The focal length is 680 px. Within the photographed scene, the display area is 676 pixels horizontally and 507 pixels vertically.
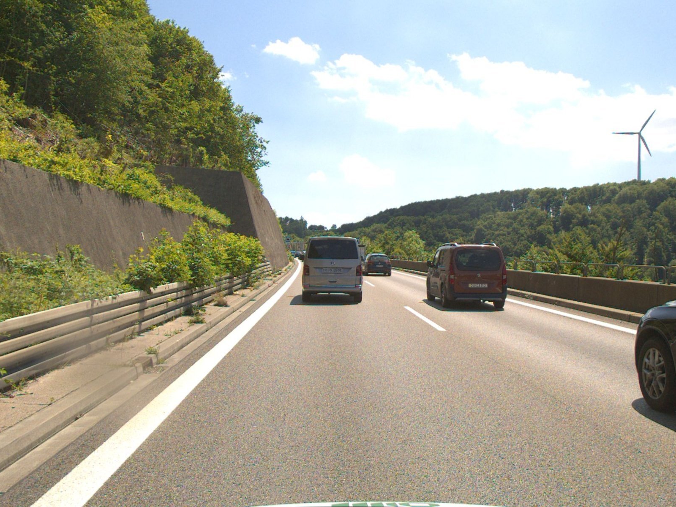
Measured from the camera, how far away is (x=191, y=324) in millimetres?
12947

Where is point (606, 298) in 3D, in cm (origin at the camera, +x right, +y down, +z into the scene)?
(748, 118, 1893)

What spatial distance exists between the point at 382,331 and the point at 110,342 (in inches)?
221

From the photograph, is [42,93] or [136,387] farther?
[42,93]

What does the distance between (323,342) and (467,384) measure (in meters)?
4.00

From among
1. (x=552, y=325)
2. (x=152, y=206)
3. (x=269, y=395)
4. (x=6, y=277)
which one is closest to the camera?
(x=269, y=395)

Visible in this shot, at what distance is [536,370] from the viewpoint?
9.06 m

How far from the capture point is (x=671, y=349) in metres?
6.71

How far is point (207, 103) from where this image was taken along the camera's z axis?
50.5m

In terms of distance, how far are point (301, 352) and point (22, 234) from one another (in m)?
4.99

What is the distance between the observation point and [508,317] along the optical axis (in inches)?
666

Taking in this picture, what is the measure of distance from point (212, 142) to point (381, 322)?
178 feet

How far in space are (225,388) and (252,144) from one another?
6075cm

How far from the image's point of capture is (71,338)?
812 cm

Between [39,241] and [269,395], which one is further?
[39,241]

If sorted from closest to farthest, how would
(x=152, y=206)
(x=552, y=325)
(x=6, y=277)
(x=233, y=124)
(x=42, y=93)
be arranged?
(x=6, y=277) < (x=552, y=325) < (x=152, y=206) < (x=42, y=93) < (x=233, y=124)

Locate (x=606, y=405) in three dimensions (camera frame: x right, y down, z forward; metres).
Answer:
(2.77, 1.50, 7.00)

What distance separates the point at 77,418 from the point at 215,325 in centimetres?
791

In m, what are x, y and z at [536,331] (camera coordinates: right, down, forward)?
(4.04, 1.52, 13.84)

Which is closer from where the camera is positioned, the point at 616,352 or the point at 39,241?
the point at 616,352

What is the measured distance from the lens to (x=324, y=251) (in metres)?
20.0

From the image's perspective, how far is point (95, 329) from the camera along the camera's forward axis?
8.86 metres

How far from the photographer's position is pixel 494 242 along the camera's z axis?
783 inches
